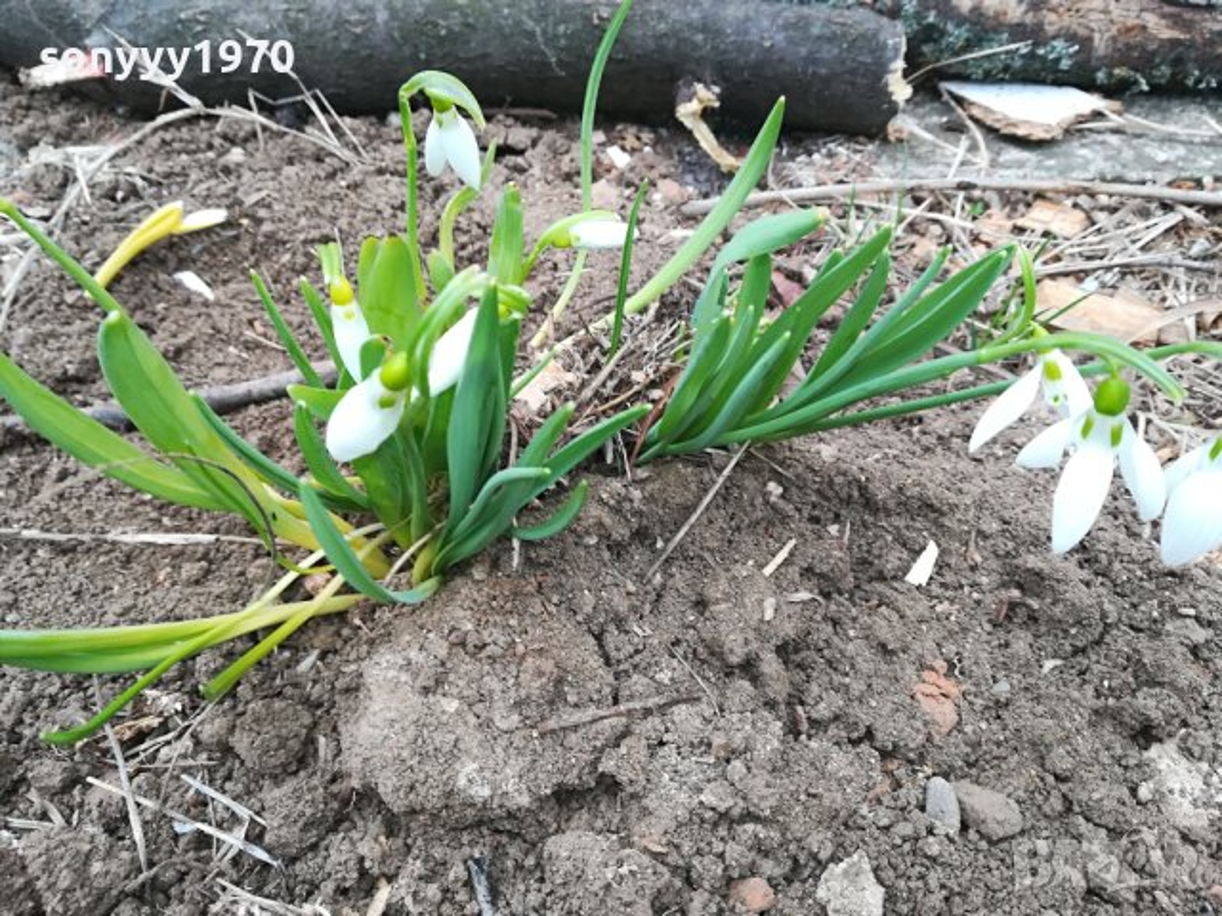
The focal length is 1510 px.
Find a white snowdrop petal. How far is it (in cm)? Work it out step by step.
Pixel: (1081, 495)
Edge pixels: (1058, 552), (1098, 443)
Size in pixels = √((1098 − 1058)² + (552 − 443)²) = 116 px
Physical size ≈ 2.1 cm
Depth = focal length × physical size ÷ size in pixels = 1510 × 2.1 ÷ 116 = 27.3 cm
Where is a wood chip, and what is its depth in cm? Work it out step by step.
Pixel: (1028, 107)
Edge pixels: (942, 86), (1117, 111)
Size in pixels = √((1117 − 942)² + (111 − 86)²) = 177 px
Physical size ≈ 6.4 cm
Depth = focal length × physical size ÷ size in pixels = 1510 × 6.4 ÷ 177 = 54.6 cm
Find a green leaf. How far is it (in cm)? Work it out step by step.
Pixel: (476, 409)
Edge pixels: (457, 521), (495, 285)
Size in pixels = √((495 − 457)² + (521 − 285)²) = 239 px
Physical size ≈ 4.7 cm
Depth = focal length × physical size ÷ size in pixels = 1510 × 4.7 ÷ 239 = 29.7 cm
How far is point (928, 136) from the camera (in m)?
0.543
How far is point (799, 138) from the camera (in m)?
0.538
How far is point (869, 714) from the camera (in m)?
0.345
